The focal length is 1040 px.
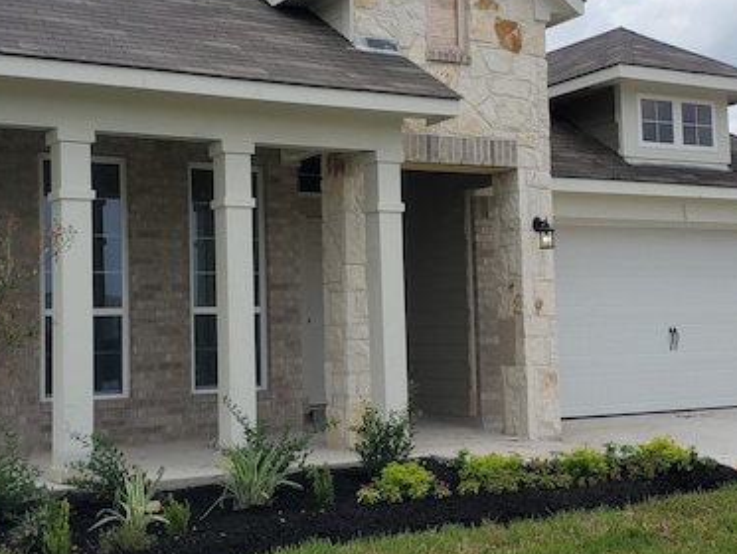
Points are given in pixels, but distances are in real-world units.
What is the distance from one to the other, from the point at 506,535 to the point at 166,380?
466 cm

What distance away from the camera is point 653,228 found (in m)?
12.7

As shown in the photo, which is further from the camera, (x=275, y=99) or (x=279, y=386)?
(x=279, y=386)

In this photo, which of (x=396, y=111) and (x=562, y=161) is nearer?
(x=396, y=111)

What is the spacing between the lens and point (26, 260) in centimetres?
951

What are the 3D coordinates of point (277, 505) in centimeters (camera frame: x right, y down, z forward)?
(-63, 157, 716)

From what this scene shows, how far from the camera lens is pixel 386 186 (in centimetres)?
929

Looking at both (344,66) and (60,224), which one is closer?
(60,224)

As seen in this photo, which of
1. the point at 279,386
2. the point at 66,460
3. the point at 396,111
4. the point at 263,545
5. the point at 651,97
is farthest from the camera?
the point at 651,97

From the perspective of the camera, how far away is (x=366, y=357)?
31.6 ft

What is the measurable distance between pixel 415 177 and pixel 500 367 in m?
3.09

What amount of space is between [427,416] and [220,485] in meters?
5.18

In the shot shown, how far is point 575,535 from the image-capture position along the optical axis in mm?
6273

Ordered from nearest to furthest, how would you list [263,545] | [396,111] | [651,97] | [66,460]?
[263,545] < [66,460] < [396,111] < [651,97]

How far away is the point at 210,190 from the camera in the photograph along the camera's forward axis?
34.4ft

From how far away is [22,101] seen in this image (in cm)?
764

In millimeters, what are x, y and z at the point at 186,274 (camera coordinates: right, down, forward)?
(-1792, -29, 10165)

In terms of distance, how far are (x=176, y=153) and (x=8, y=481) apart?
4.44m

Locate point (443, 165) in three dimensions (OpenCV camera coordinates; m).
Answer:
(0.73, -1.09, 10.14)

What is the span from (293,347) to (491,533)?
464cm

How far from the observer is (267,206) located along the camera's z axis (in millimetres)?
10625

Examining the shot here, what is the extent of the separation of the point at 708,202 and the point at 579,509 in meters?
6.97

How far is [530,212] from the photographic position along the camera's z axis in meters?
10.5
